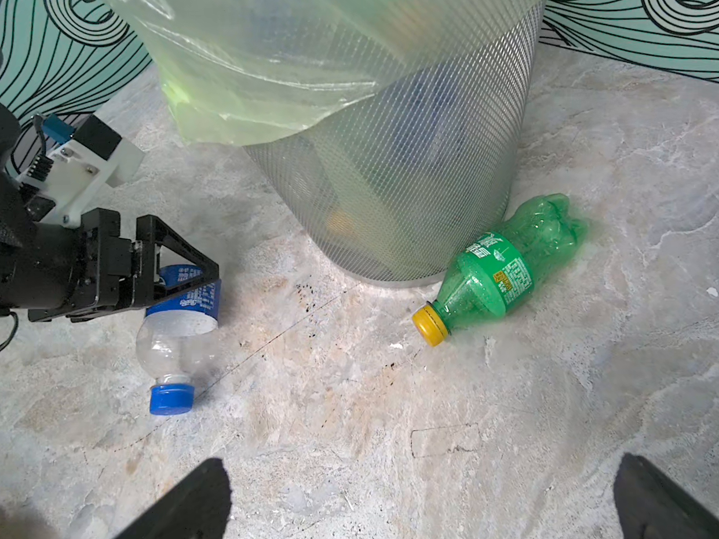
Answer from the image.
depth difference (point (x=176, y=256) farther than point (x=444, y=263)) - 70 mm
closest between the green bottle near (x=505, y=269) and point (x=355, y=153) - point (x=355, y=153)
farther from lens, point (x=204, y=311) or point (x=20, y=108) - point (x=20, y=108)
depth reading for point (x=386, y=341) - 350 mm
point (x=308, y=88) z-depth - 176 mm
point (x=176, y=256) ↔ the green bottle near (x=505, y=269) distance - 310 mm
